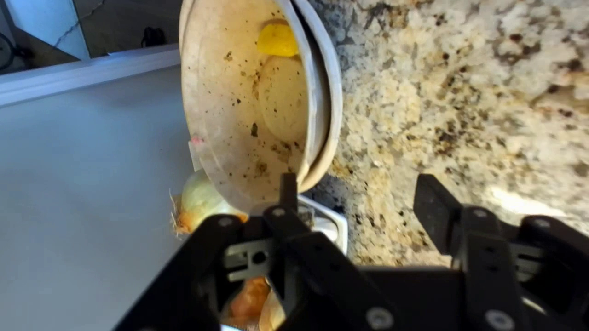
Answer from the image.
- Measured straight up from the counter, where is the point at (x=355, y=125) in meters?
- about 0.000 m
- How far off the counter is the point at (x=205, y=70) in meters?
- about 0.048 m
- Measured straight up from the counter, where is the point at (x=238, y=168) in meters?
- about 0.063 m
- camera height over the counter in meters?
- about 0.238 m
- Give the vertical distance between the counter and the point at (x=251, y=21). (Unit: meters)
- about 0.015 m
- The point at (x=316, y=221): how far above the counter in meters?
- about 0.043 m
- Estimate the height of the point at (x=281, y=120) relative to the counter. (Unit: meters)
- about 0.015 m
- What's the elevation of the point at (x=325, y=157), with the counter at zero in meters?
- about 0.062 m
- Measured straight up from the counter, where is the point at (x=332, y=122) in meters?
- about 0.064 m
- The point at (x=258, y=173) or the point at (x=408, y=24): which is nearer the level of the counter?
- the point at (x=408, y=24)
